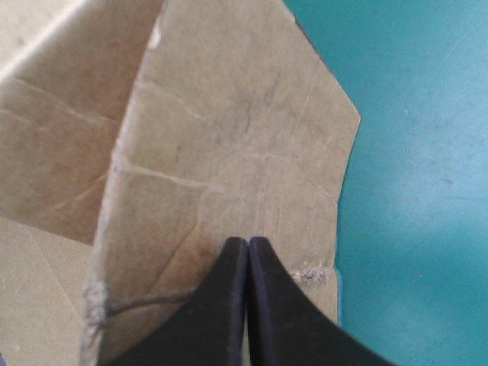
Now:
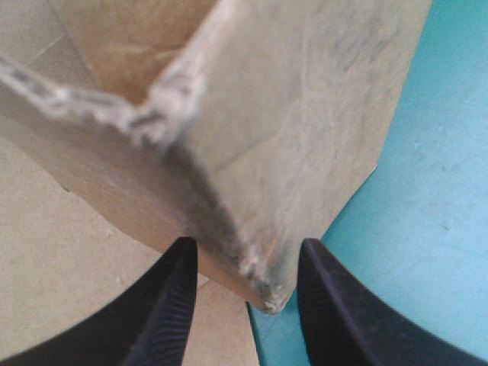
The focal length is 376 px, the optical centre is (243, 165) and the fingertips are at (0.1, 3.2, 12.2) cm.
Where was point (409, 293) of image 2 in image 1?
[430, 248]
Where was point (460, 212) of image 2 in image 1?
[460, 164]
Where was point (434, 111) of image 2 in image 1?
[416, 75]
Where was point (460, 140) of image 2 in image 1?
[447, 97]
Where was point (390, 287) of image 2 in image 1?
[410, 246]
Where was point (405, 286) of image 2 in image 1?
[424, 242]
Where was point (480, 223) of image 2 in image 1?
[481, 170]
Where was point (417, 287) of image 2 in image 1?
[436, 241]
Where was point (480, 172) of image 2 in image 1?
[472, 123]
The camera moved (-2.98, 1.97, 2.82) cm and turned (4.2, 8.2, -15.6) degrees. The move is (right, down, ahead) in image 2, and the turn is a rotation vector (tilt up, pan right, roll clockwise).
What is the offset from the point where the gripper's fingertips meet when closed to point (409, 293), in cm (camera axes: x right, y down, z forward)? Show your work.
Match in image 1: (430, 248)
Lens distortion: small
Without the rotation = (430, 248) rotated by (-4.2, -8.2, 15.6) degrees = (340, 311)
Disparity in x = 340 - 409 = -69 px
Pixels from centre = 340 - 243 = 97 px
Depth = (focal length * move right - pixels from centre * move ahead) / disparity = (376 * (-2.98) - 97 * 2.82) / (-69) = (-1120.48 - 273.54) / (-69) = -1394.02 / (-69) = 20.2 cm
Right of the camera = (x - centre x) * depth / focal length = (409 - 243) * 20.2 / 376 = 8.9 cm
Down from the camera = (y - centre y) * depth / focal length = (293 - 165) * 20.2 / 376 = 6.9 cm
Offset = (right, down, depth) - fingertips = (8.9, 6.9, 20.2) - (0.1, 3.2, 12.2) = (8.8, 3.7, 8.0) cm
Is that point where the fingertips would close? no
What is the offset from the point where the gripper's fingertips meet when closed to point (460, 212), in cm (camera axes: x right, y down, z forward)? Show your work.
Match in image 1: (460, 164)
Lens distortion: small
Without the rotation = (460, 164) rotated by (-4.2, -8.2, 15.6) degrees = (385, 238)
Disparity in x = 385 - 460 = -75 px
Pixels from centre = 385 - 243 = 142 px
Depth = (focal length * move right - pixels from centre * move ahead) / disparity = (376 * (-2.98) - 142 * 2.82) / (-75) = (-1120.48 - 400.44) / (-75) = -1520.92 / (-75) = 20.3 cm
Right of the camera = (x - centre x) * depth / focal length = (460 - 243) * 20.3 / 376 = 11.7 cm
Down from the camera = (y - centre y) * depth / focal length = (212 - 165) * 20.3 / 376 = 2.5 cm
Offset = (right, down, depth) - fingertips = (11.7, 2.5, 20.3) - (0.1, 3.2, 12.2) = (11.6, -0.7, 8.1) cm
Is that point where the fingertips would close? no
